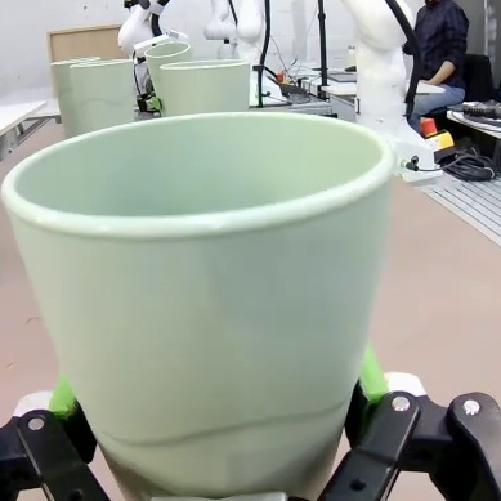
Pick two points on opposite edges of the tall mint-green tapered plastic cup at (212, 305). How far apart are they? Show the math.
Real span ~ 6.3 cm
Edge pixels: (41, 310), (374, 301)
Apparent span = sqrt((374 - 41)**2 + (310 - 301)**2) = 333 px
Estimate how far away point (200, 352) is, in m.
0.072
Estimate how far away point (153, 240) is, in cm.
6.3
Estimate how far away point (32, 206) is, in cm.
7.2
